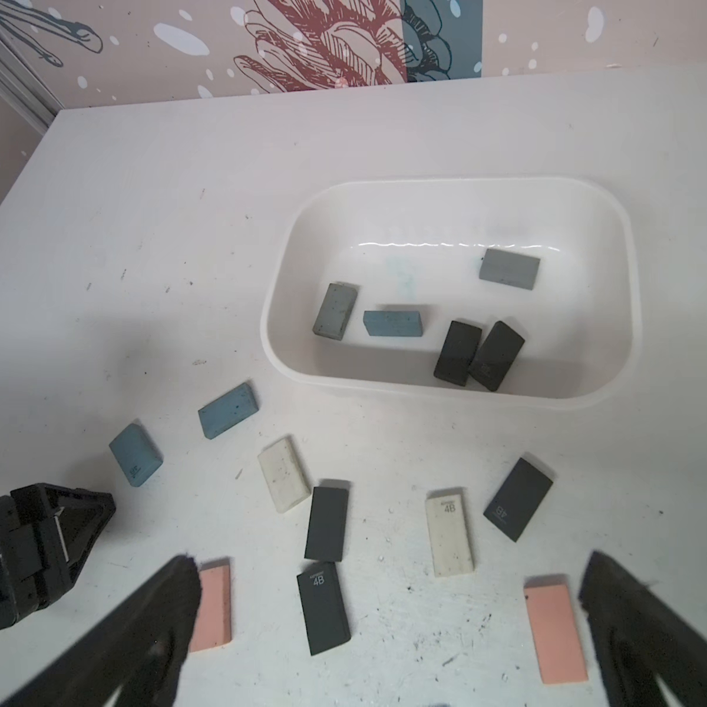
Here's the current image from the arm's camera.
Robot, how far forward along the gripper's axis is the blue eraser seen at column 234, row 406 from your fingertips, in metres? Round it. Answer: About 0.21 m, forward only.
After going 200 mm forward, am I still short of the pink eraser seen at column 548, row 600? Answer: no
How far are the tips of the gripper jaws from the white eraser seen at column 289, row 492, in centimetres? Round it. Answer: Looks like 21 cm.
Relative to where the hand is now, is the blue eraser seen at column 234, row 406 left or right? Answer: Should be left.
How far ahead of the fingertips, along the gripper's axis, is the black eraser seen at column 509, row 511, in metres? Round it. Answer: 0.13 m forward.
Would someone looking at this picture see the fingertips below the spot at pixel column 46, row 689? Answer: No.
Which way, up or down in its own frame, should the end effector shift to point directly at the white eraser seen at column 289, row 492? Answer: To aim directly at the white eraser seen at column 289, row 492, the end effector must shift, in its own frame, down.
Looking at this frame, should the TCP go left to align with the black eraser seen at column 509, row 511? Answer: no
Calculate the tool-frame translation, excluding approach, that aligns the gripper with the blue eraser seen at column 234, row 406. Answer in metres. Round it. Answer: The in-plane displacement from the gripper axis to the blue eraser seen at column 234, row 406 amounts to 0.13 m left and 0.10 m down.
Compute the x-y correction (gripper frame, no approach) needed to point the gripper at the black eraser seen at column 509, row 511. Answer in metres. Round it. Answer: Move the gripper 0.08 m right and 0.12 m down.
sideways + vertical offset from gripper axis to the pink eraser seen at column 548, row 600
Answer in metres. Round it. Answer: Aligning the claw with the pink eraser seen at column 548, row 600 in the gripper's own frame takes 0.10 m right and 0.14 m down.
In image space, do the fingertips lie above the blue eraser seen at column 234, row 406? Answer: No.
